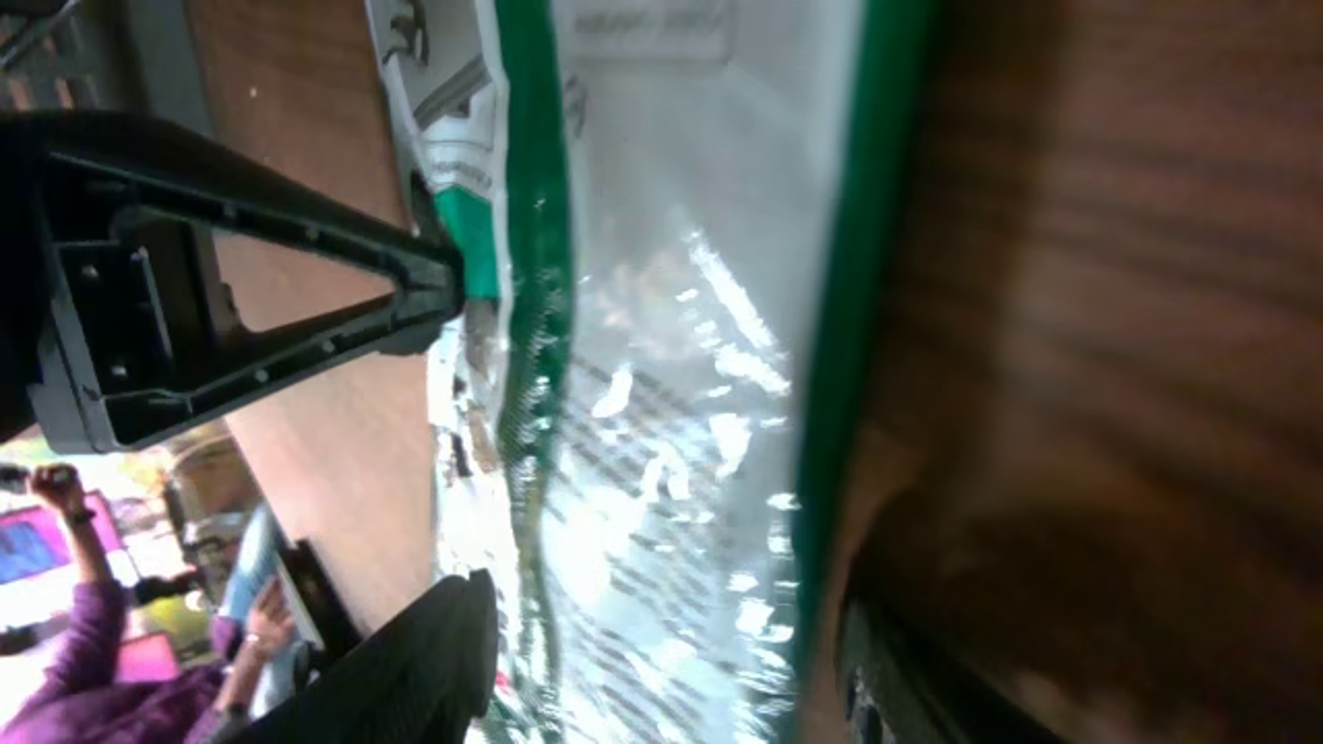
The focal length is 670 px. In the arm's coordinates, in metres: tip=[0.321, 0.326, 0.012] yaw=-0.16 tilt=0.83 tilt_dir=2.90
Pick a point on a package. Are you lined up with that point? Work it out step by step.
Package: pixel (672, 141)
Going straight down, the gripper lands at: (729, 568)
Error right in the picture: about -0.011 m
Error up in the picture: about 0.063 m
Picture right, in the arm's axes = (cos(yaw), sin(yaw)) = (cos(-0.16), sin(-0.16)) = (0.987, -0.159)
Picture up, in the arm's axes = (-sin(yaw), cos(yaw)) = (0.159, 0.987)
Move = error right * picture right + error up * picture up = -0.011 * (0.987, -0.159) + 0.063 * (0.159, 0.987) = (-0.001, 0.064) m
Target = tip + move = (0.321, 0.326) + (-0.001, 0.064) = (0.320, 0.390) m
Length of the move = sqrt((-0.001)^2 + 0.064^2) = 0.064 m
Lined up (within 0.02 m)? 0.064 >= 0.02, so no
